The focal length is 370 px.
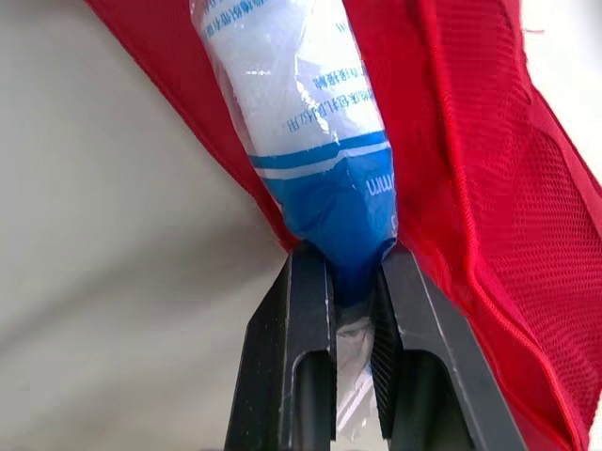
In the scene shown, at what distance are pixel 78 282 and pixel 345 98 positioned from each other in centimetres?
7.7

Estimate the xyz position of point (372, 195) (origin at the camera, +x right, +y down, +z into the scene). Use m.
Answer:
(0.014, -0.006, 0.072)

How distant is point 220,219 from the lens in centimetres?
10.4

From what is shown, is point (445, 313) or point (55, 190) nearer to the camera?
point (445, 313)

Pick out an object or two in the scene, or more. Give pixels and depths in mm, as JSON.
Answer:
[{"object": "white-and-blue packet", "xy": [301, 113], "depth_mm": 69}]

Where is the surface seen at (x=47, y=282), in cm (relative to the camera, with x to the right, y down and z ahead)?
(-6.1, 1.4, 8.8)

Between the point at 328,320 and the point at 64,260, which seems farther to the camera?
the point at 64,260

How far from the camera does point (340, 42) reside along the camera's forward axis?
0.233 feet

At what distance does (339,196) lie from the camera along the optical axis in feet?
0.233

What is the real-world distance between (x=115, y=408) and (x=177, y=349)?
0.065 ft

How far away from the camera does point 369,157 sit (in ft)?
0.233

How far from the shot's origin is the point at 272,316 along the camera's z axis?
0.217 feet

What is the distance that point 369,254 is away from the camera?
74mm

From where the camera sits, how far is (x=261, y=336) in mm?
63

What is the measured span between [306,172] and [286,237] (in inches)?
1.67

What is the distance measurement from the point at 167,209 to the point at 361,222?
0.055 meters

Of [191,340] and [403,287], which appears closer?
[403,287]

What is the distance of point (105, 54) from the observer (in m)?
0.090
